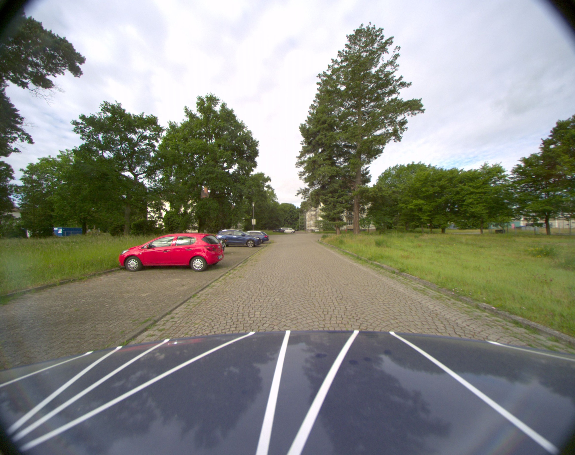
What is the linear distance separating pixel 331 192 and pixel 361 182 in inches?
173

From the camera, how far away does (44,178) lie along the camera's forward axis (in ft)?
116

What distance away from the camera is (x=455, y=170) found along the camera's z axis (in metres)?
31.3

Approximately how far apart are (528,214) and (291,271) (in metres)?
28.5

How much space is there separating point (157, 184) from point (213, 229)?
2959cm

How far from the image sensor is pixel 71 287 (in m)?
6.19

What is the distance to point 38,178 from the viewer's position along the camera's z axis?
34926 millimetres

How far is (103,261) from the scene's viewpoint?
26.4 ft

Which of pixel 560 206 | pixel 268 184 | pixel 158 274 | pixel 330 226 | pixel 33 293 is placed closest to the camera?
pixel 33 293

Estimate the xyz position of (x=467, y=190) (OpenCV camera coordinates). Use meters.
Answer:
(24.86, -5.46, 28.08)

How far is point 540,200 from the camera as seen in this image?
812 inches

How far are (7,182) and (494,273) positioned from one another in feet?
196

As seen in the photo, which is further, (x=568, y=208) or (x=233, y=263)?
(x=568, y=208)

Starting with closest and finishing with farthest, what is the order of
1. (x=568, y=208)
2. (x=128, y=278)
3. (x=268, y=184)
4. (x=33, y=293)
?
(x=33, y=293)
(x=128, y=278)
(x=568, y=208)
(x=268, y=184)

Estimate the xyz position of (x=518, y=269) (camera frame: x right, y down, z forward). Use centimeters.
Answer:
(835, 143, 733)

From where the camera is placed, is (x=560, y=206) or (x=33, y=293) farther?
(x=560, y=206)

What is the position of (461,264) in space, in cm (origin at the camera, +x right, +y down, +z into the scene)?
(708, 142, 829)

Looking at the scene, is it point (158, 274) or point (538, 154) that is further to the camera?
point (538, 154)

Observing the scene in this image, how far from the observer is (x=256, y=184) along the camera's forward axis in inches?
1499

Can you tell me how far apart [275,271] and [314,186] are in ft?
105

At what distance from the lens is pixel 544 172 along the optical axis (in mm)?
19533

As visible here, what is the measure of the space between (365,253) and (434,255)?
352cm

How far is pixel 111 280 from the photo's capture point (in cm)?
714
